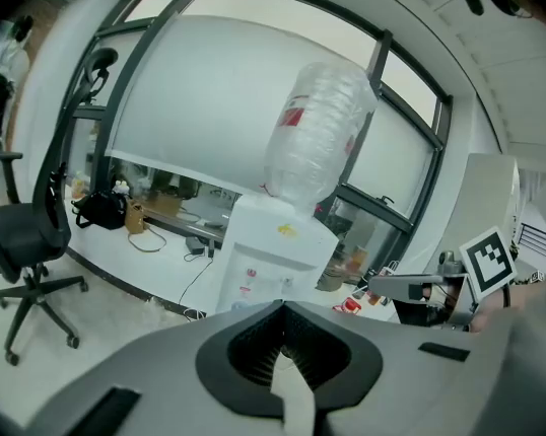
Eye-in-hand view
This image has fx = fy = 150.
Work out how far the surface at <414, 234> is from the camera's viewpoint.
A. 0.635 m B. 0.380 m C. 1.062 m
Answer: C
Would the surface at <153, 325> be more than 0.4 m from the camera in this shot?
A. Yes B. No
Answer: A
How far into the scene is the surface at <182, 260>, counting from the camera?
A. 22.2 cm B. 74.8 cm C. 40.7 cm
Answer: B
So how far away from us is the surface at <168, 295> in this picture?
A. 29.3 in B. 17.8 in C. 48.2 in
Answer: A
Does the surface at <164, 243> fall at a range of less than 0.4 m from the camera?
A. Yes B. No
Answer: B
